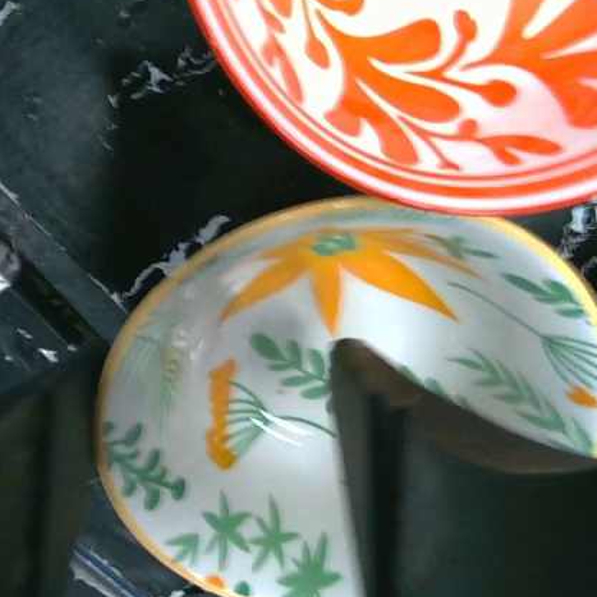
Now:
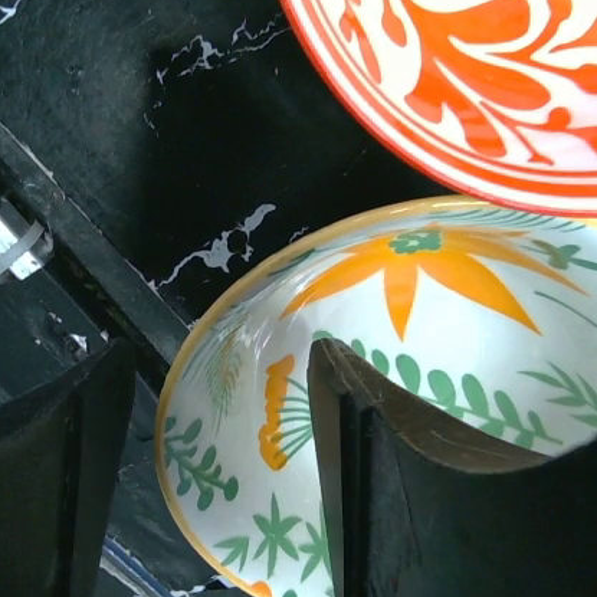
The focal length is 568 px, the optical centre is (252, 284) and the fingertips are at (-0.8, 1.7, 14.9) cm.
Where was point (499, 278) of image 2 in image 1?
[416, 272]
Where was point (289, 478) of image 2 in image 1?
[239, 476]
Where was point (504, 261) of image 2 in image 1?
[416, 256]
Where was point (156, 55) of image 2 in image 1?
[107, 80]
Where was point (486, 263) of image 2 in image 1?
[402, 260]
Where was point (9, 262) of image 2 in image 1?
out of view
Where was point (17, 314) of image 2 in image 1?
out of view
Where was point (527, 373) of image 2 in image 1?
[452, 359]
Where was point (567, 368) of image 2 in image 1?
[484, 352]
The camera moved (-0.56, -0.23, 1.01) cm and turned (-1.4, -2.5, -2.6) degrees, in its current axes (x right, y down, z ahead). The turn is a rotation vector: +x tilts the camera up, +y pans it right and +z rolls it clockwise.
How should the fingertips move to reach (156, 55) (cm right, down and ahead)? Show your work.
In image 1: (107, 80)
Lens distortion: small
Without the rotation = (107, 80) rotated by (1.4, 2.5, 2.6) degrees = (142, 60)
Disparity in x = 142 - 156 = -14 px
Pixels from centre = 142 - 252 = -110 px
Depth = (focal length · move right - pixels from centre · move ahead) / disparity = (568 · (-0.56) - (-110) · 1.01) / (-14) = (-318.08 - (-111.1)) / (-14) = -206.98 / (-14) = 14.8 cm
Right of the camera = (x - centre x) · depth / focal length = (156 - 252) · 14.8 / 568 = -2.5 cm
Down from the camera = (y - centre y) · depth / focal length = (55 - 284) · 14.8 / 568 = -6.0 cm
Offset = (right, down, depth) - fingertips = (-2.5, -6.0, 14.8) - (-0.8, 1.7, 14.9) = (-1.7, -7.7, -0.1) cm
Between the fingers? no
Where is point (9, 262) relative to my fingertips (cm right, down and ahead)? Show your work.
In image 1: out of view, so can't triangulate
Estimated depth ≈ 17.1 cm
Right of the camera = (x - centre x) · depth / focal length = (9 - 252) · 17.1 / 568 = -7.3 cm
Down from the camera = (y - centre y) · depth / focal length = (262 - 284) · 17.1 / 568 = -0.7 cm
Offset = (right, down, depth) - fingertips = (-7.3, -0.7, 17.1) - (-0.8, 1.7, 14.9) = (-6.5, -2.4, 2.2) cm
Between the fingers? no
